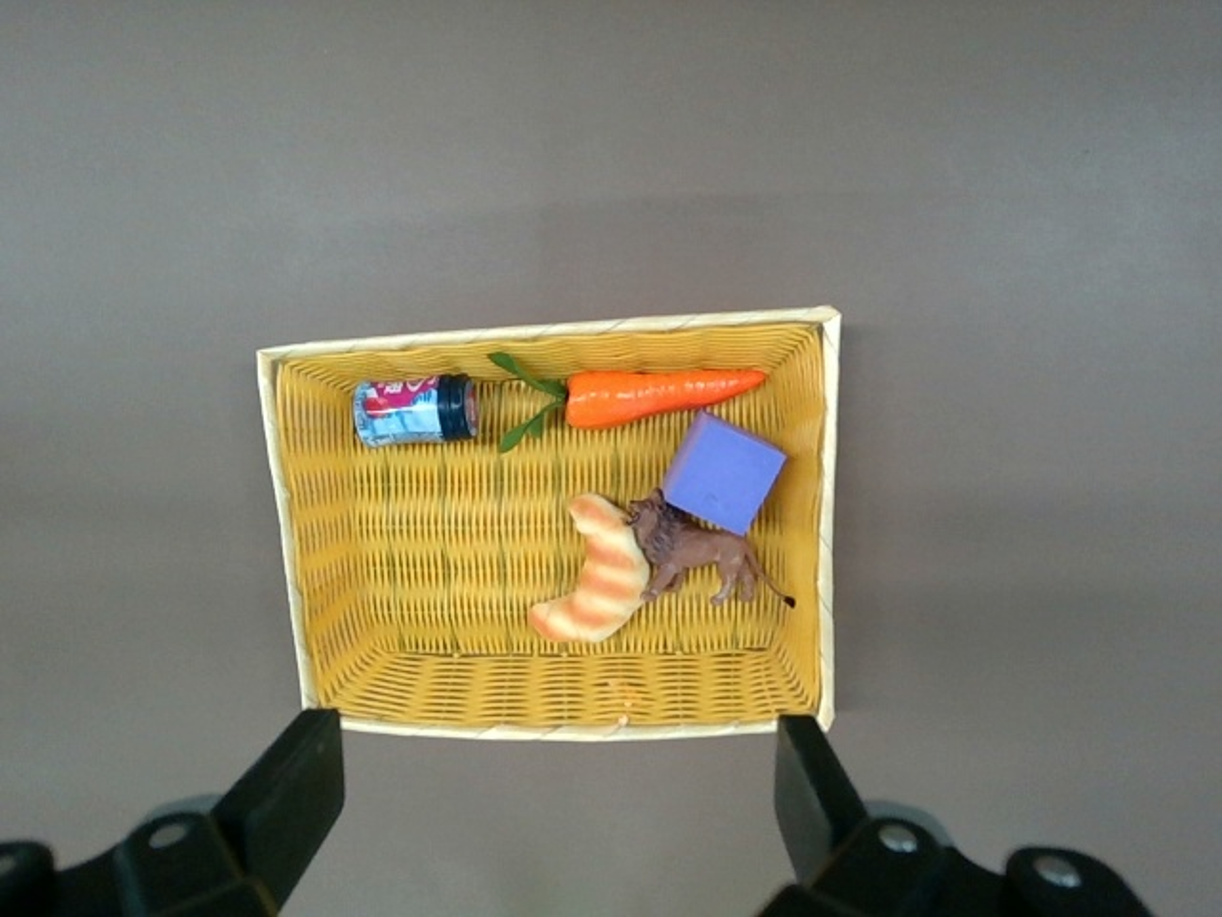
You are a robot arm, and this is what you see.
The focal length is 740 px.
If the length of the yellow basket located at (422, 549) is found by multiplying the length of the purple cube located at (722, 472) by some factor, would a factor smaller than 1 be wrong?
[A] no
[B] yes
B
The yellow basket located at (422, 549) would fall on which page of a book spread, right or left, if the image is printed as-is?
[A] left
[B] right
A
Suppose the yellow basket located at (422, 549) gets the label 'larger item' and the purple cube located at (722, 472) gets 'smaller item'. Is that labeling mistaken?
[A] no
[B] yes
A
